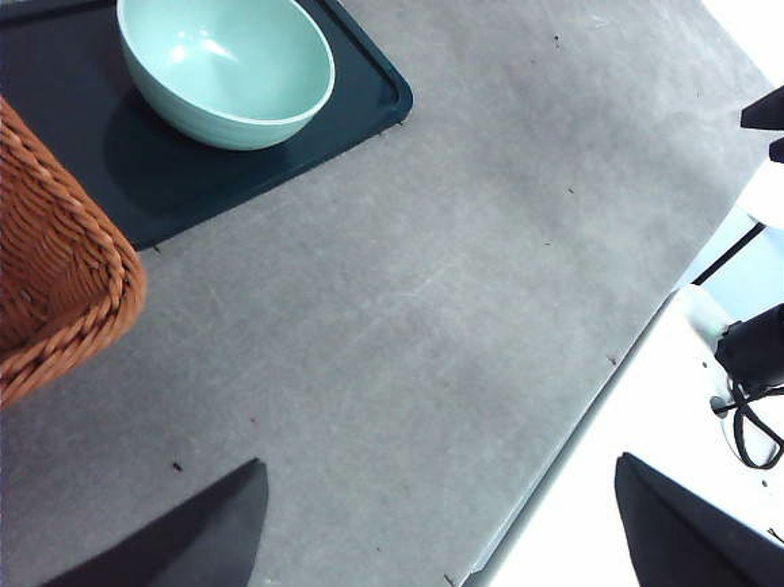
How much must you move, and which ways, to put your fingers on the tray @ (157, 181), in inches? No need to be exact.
7 inches left, then 1 inch up, then 10 inches forward
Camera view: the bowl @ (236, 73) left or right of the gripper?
left
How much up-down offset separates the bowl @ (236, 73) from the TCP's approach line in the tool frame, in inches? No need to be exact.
3 inches up
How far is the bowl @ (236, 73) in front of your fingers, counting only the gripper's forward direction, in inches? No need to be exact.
13 inches
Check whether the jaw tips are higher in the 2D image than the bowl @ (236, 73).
no
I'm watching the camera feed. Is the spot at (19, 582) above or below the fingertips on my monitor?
below
